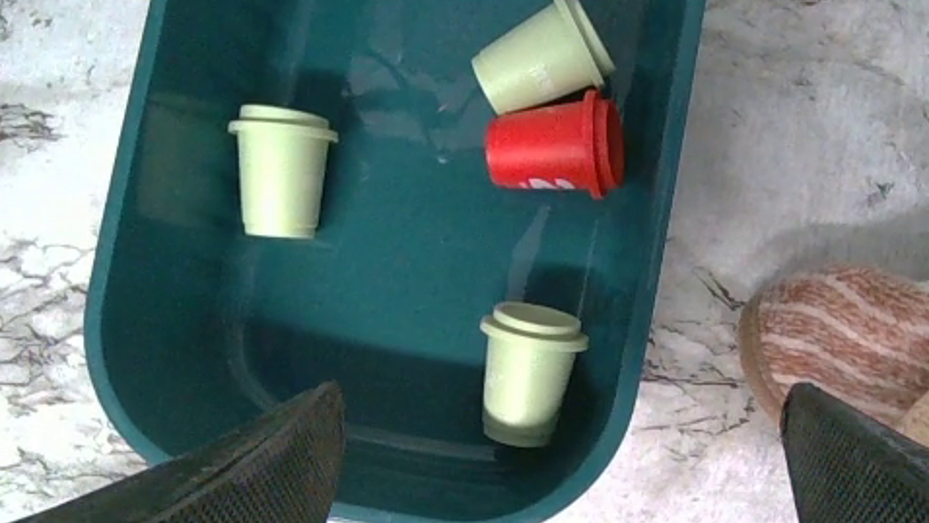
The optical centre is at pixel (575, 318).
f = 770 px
**Question:** Tell me the x, y, z offset in centimeters from the gripper's fingertips to the red pod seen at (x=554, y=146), along camera axes x right, y down, z forward.
**Answer:** -0.1, -7.5, 10.6

